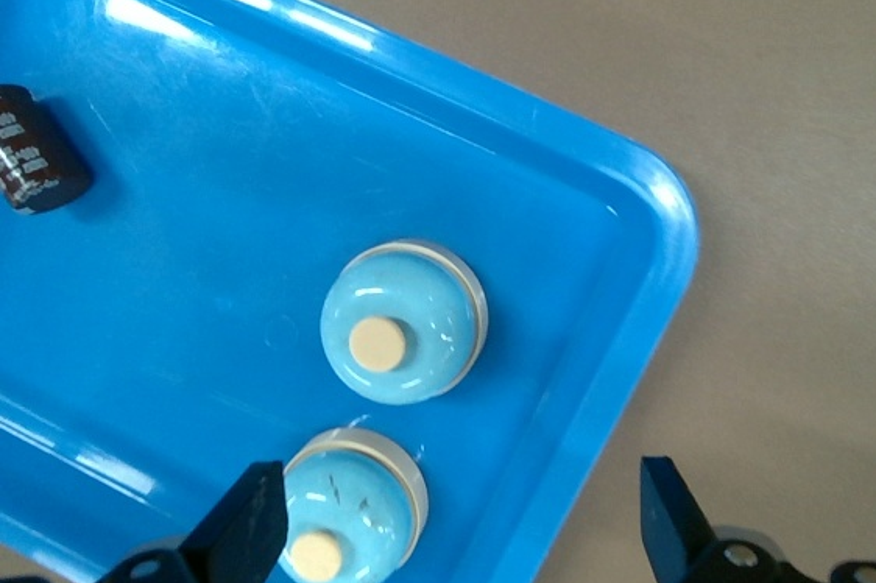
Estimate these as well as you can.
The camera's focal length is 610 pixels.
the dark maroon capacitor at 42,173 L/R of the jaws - left
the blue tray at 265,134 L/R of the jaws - left
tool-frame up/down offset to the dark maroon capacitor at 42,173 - up: 8.1 centimeters
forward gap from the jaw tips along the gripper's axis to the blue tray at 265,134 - 9.7 centimeters
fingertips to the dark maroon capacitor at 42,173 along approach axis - 8.8 centimeters
